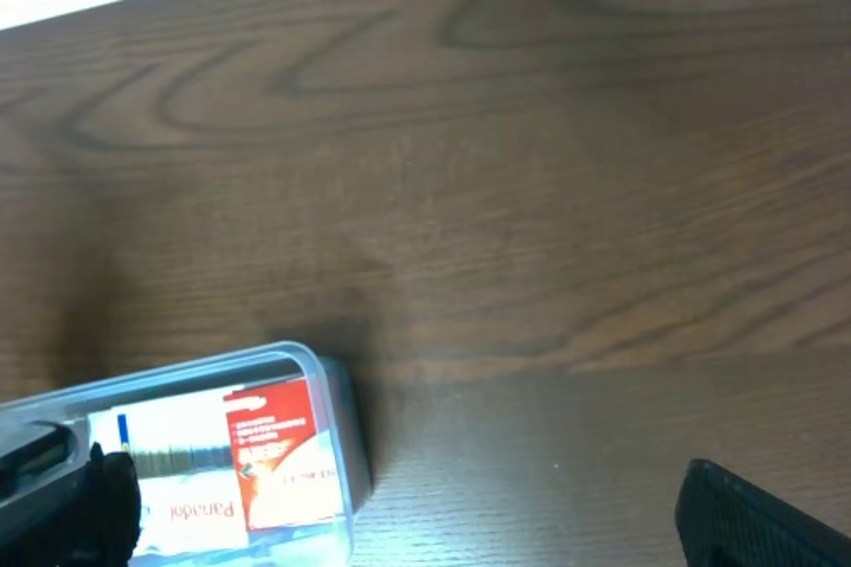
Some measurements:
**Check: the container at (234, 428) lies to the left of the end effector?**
Yes.

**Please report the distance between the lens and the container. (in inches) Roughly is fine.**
About 14 in.

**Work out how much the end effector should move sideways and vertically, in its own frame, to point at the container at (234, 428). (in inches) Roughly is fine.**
Left: 4 in, then down: 6 in.

